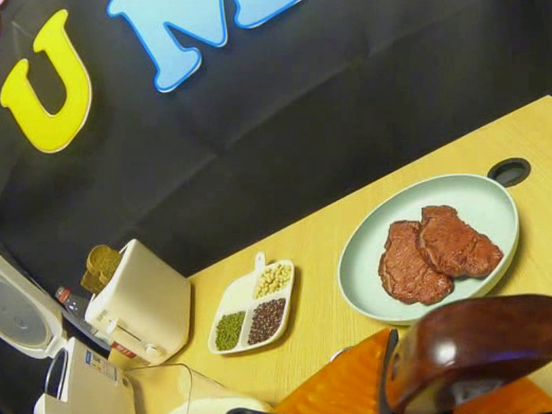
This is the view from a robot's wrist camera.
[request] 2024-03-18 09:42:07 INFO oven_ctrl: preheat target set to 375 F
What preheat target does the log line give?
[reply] The preheat target is 375 F.
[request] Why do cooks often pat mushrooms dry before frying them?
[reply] Removing surface water helps them brown instead of steaming.
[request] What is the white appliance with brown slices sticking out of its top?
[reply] It is a toaster with bread in it.
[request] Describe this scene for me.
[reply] A light wooden table holds several kitchen items in front of a black backdrop with big colourful letters. Some of the items are for preparing food, including a toaster and a pale green pan with two pieces of meat. Part of an orange gripper and a glossy dark brown object are close to the camera.
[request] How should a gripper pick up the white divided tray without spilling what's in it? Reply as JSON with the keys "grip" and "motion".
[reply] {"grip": "hold it firmly by the small tab handle or the rim, supporting it if it tips", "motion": "lift slowly and keep it level"}
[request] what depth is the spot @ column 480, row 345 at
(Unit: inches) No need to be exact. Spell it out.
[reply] two inches
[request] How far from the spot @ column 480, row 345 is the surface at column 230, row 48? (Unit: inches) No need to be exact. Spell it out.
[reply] twenty-five inches
